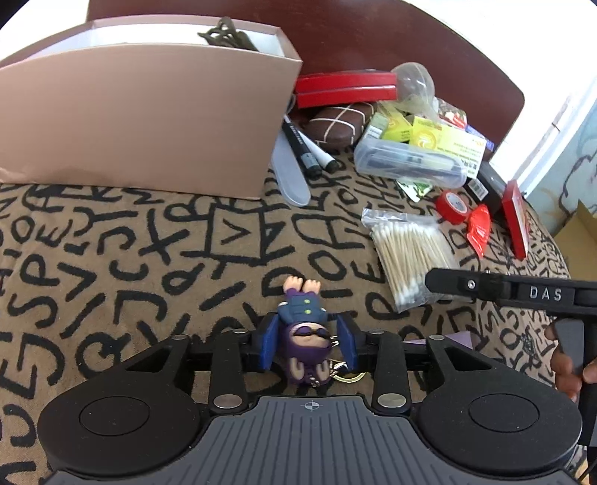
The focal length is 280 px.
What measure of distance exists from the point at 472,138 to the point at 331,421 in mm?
429

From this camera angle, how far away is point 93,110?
0.418 ft

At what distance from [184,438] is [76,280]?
0.489ft

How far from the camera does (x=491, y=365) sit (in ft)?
0.21

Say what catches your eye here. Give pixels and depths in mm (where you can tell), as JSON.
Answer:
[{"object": "small purple figurine keychain", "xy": [305, 328], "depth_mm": 132}, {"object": "red case", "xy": [345, 93], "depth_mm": 318}, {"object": "pink box", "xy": [141, 123], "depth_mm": 148}, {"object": "clear plastic case", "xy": [408, 162]}, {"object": "brown pouch", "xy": [337, 121], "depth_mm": 309}, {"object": "dark clip", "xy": [223, 36], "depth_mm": 239}]

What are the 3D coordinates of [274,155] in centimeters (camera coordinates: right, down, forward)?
(-3.5, -9.8, 26.7)

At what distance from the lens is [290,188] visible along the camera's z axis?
0.809 ft

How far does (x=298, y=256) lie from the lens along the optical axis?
0.21 meters

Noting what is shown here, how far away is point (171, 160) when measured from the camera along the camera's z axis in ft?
0.58

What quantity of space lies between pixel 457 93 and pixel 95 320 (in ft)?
2.00

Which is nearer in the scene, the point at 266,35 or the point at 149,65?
the point at 149,65

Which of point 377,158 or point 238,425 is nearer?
point 238,425

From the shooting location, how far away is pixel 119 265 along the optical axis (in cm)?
14.9

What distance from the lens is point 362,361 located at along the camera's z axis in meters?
0.10

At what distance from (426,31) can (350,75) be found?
0.664ft

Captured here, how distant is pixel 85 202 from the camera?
16.4 centimetres

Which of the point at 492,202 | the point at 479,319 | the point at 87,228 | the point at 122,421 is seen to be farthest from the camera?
the point at 492,202

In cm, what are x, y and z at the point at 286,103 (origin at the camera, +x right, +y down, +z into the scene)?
(-1.5, -9.6, 16.2)
